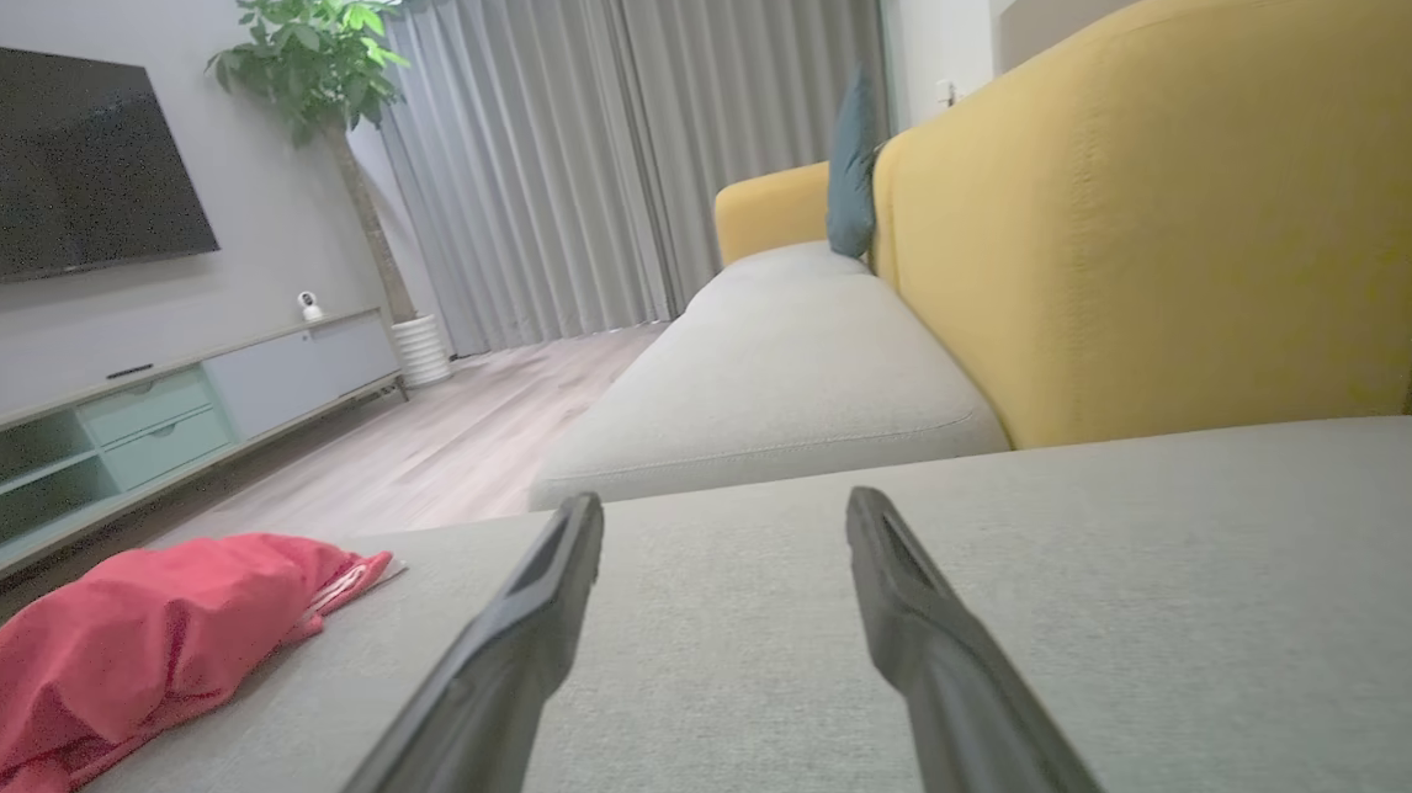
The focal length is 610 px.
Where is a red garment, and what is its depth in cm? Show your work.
Location: (111, 659)
Edge pixels: (64, 585), (175, 724)
Size in the image = √((175 - 64)² + (724 - 585)²) = 178 px
True size ≈ 9.6 cm
Distance = focal length × true size / size in the image = 610 × 9.6 / 178 = 32.9 cm
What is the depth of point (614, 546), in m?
0.419
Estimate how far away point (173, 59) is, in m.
2.440
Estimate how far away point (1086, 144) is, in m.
0.473
